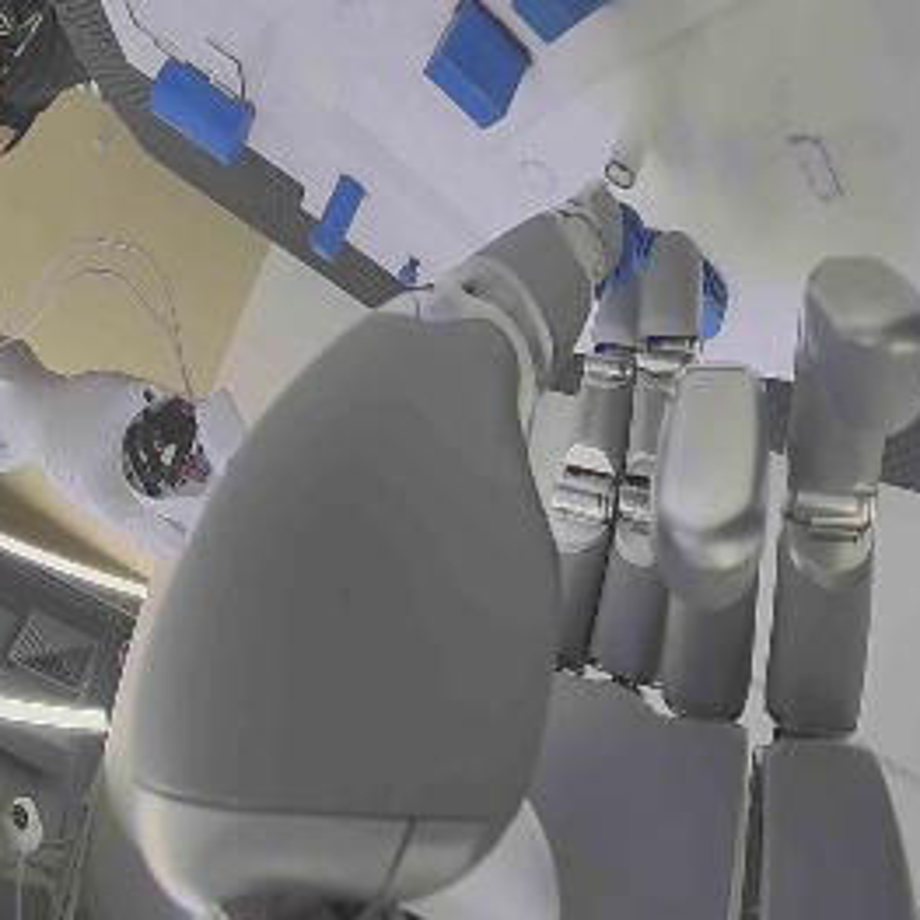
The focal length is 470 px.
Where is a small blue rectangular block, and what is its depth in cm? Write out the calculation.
Location: (480, 61)
Edges: (446, 30), (513, 96)
Apparent span = sqrt((513 - 446)**2 + (96 - 30)**2) = 94 px
Actual span ~ 2.2 cm
Distance = focal length * actual span / apparent span = 470 * 2.2 / 94 = 11.0 cm
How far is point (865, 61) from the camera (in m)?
0.07
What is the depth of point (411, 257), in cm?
32.1
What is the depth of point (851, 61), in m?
0.07
